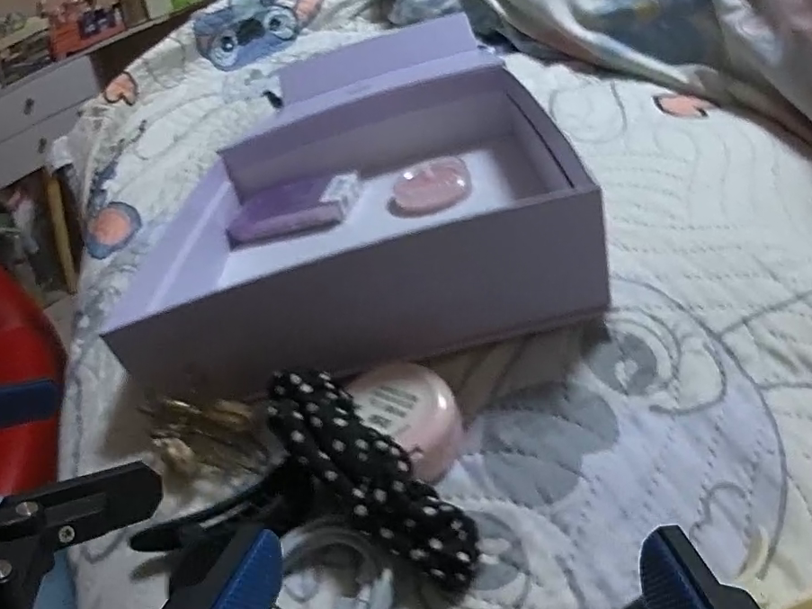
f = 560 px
Prompt: Would the lens need a longer focus distance for the black dotted hair clip than for the round pink compact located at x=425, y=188?
Response: no

Prompt: Cutting a taut straight cable from the camera to each object, which object, the black dotted hair clip or the round pink compact, gets the longer cable?
Response: the round pink compact

